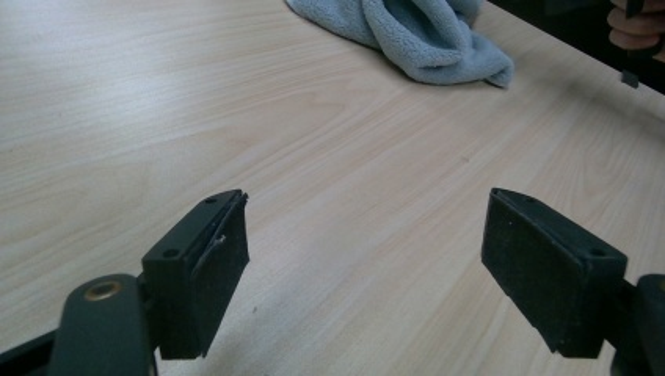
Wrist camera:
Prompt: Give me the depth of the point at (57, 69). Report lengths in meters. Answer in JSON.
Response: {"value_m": 0.200}

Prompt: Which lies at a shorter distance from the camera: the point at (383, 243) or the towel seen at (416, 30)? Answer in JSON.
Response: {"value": "point at (383, 243)"}

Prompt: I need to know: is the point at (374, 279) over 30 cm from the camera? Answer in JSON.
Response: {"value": false}

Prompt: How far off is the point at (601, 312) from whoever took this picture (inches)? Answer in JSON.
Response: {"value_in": 2.6}

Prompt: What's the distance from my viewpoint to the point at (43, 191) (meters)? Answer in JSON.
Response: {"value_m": 0.150}

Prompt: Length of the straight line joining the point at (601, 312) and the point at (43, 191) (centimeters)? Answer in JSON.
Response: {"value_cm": 20.2}

